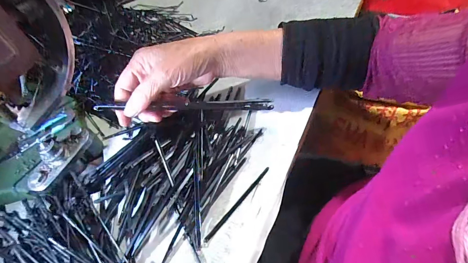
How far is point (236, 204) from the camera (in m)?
0.292
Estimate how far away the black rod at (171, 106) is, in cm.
30.7
